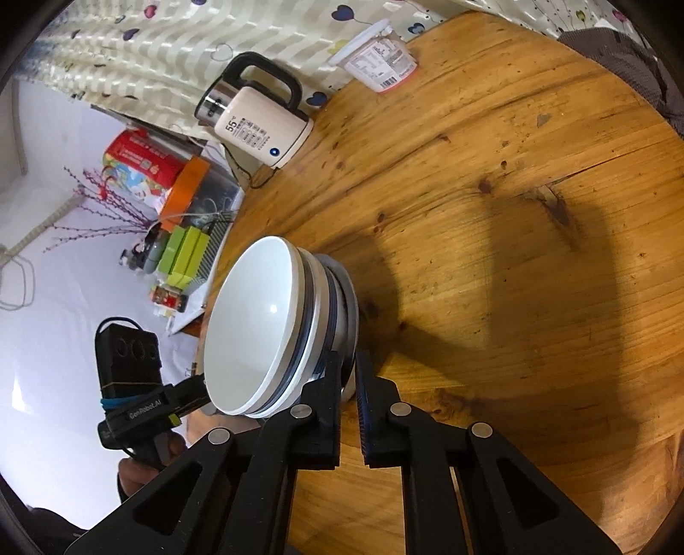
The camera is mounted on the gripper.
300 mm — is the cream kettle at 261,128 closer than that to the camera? No.
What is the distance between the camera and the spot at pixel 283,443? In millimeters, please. 61 mm.
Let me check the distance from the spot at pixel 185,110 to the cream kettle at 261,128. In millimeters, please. 337 mm.
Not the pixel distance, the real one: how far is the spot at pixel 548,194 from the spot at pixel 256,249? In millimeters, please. 186 mm.
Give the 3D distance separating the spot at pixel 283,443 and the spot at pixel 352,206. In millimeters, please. 224 mm.
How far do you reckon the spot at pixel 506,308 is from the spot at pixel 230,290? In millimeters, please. 182 mm.
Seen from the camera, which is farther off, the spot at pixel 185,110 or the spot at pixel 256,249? The spot at pixel 185,110.
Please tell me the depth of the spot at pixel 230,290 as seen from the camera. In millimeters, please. 187 mm.
